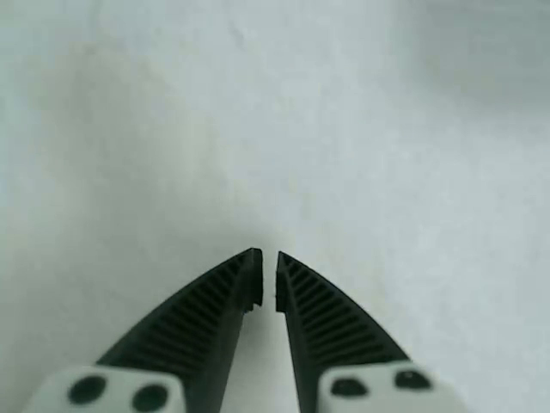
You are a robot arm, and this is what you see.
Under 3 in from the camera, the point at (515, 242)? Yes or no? no
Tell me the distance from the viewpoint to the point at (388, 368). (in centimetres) 7.8
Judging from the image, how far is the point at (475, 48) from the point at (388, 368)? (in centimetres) 11.9
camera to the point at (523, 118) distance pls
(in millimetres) 136
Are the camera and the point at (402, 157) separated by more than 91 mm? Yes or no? yes
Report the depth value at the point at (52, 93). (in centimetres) 14.9
